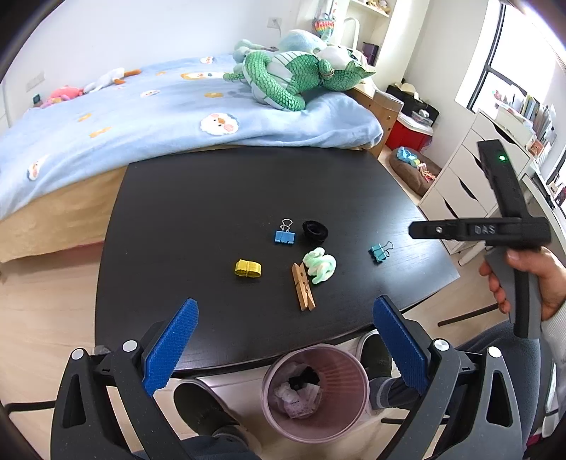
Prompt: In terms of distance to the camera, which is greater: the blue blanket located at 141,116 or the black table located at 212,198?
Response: The blue blanket, by depth.

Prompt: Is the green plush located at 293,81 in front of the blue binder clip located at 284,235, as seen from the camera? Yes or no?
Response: No

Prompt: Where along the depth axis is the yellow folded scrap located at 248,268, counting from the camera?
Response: Estimated at 24.6 cm.

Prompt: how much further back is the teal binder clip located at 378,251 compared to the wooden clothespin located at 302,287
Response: The teal binder clip located at 378,251 is 6.1 cm farther back.

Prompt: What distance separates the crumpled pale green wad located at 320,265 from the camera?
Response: The camera is 25.1 cm from the crumpled pale green wad located at 320,265.

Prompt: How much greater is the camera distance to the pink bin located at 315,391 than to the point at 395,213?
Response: Estimated 7.3 cm.

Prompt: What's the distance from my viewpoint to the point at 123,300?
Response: 20.6 cm, roughly.

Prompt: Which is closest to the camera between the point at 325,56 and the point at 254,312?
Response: The point at 254,312 is nearer.

